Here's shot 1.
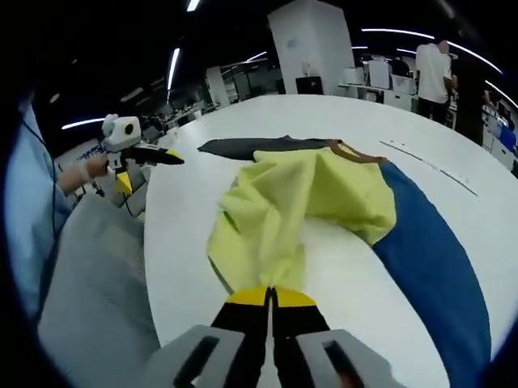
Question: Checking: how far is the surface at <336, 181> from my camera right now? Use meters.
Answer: roughly 0.17 m

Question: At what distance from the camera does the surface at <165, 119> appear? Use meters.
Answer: roughly 4.01 m

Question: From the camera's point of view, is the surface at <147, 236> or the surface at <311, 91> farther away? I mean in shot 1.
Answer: the surface at <311, 91>

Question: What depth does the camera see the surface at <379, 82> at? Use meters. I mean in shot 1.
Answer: roughly 1.39 m

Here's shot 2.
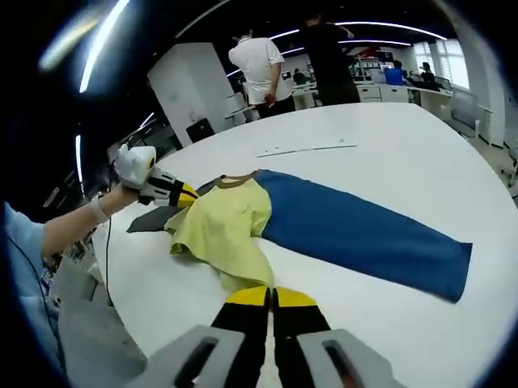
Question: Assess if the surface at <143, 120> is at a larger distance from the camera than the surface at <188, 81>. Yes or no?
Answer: yes

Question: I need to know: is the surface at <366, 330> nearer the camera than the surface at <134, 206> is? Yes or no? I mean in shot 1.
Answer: yes

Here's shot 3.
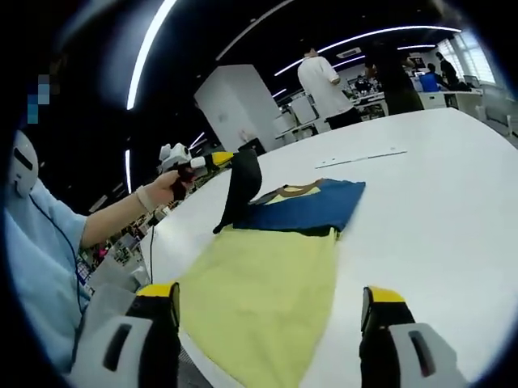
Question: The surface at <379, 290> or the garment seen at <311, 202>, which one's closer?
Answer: the surface at <379, 290>

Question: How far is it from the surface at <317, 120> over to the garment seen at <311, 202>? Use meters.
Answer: roughly 2.17 m

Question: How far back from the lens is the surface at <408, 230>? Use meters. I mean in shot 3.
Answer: roughly 0.17 m

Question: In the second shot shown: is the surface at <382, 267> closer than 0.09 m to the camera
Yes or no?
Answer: no

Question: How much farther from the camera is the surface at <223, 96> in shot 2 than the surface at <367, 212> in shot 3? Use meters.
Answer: 2.33 m

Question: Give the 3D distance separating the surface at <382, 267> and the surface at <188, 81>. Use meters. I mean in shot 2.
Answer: roughly 3.12 m

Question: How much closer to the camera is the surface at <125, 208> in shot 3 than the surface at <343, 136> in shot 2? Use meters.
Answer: 0.15 m

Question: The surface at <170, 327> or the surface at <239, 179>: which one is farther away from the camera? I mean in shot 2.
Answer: the surface at <239, 179>

